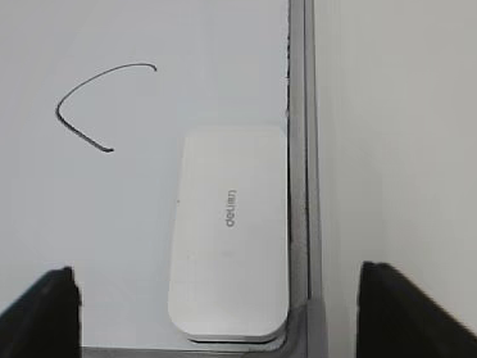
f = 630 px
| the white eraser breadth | 0.066 m |
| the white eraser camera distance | 0.358 m |
